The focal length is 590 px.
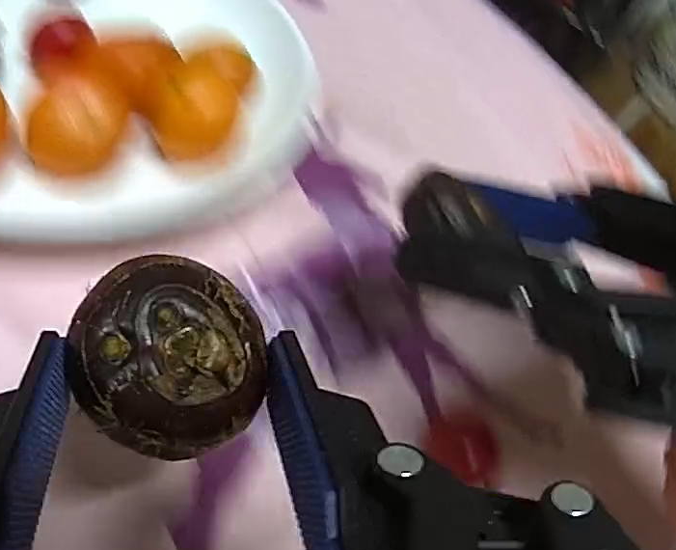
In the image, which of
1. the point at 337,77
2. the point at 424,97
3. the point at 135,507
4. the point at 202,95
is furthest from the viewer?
the point at 424,97

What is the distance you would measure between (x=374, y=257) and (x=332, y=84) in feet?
0.401

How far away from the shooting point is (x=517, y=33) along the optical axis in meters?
0.498

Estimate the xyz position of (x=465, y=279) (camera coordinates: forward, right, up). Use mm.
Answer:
(163, 36, -2)

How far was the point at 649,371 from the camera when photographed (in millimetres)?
116

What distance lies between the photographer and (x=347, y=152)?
29.9 centimetres

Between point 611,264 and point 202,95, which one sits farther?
point 611,264

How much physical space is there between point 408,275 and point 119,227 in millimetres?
90

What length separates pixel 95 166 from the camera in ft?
0.650

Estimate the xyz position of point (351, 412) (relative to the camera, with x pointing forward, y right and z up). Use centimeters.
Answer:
(10.0, 0.3, -2.3)

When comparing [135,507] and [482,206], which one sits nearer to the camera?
[135,507]

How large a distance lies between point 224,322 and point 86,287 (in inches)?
3.90

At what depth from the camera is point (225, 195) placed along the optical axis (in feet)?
0.667

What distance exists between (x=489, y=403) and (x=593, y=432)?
6.9cm

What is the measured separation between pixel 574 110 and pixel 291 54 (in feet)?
0.930

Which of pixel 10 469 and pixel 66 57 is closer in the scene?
pixel 10 469

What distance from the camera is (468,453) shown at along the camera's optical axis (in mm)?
206

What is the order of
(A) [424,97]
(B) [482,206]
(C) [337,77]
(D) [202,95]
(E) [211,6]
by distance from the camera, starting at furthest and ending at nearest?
(A) [424,97]
(C) [337,77]
(E) [211,6]
(D) [202,95]
(B) [482,206]

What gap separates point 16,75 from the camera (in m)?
0.227

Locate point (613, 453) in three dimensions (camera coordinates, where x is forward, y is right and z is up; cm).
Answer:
(26.9, 14.4, -9.1)

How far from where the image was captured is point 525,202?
0.650ft

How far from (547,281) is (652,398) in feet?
0.141

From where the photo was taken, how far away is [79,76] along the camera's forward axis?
19.0 cm
